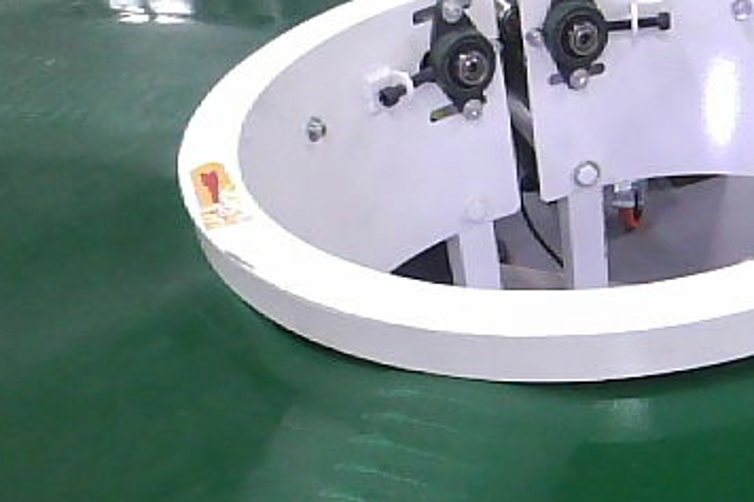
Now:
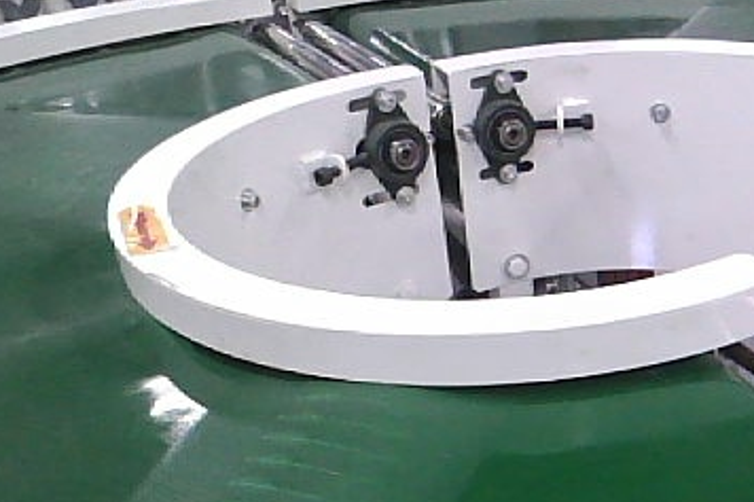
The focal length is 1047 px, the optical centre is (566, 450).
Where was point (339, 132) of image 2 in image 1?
[404, 44]
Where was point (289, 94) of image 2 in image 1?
[352, 8]
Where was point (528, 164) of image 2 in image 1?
[600, 66]
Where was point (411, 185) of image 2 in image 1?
[479, 97]
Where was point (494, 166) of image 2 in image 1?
[564, 71]
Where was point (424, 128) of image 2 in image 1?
[491, 35]
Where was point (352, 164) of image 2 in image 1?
[417, 80]
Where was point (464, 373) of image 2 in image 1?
[547, 370]
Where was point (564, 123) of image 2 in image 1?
[638, 23]
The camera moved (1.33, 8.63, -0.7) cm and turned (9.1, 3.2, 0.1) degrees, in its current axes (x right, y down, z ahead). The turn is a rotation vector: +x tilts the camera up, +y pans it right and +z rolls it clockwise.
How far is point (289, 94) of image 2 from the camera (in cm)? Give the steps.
Same point in image 1: (352, 8)
Lens distortion: small
Corrected for the turn = (352, 8) rotated by (-9.1, -3.2, -0.1) degrees = (302, 189)
Disparity in y = 189 − 94 = 95 px
Pixels from centre = 189 − 450 = -261 px
Depth = (focal length × move down − pixels from centre × move ahead) / disparity = (1047 × 8.63 − (-261) × (-0.7)) / 95 = (9035.61 − 182.7) / 95 = 8852.91 / 95 = 93.2 cm
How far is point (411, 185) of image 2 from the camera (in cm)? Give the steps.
Same point in image 1: (479, 97)
Lens distortion: small
Corrected for the turn = (479, 97) rotated by (-9.1, -3.2, -0.1) degrees = (424, 273)
Disparity in y = 273 − 185 = 88 px
Pixels from centre = 273 − 450 = -177 px
Depth = (focal length × move down − pixels from centre × move ahead) / disparity = (1047 × 8.63 − (-177) × (-0.7)) / 88 = (9035.61 − 123.9) / 88 = 8911.71 / 88 = 101.3 cm
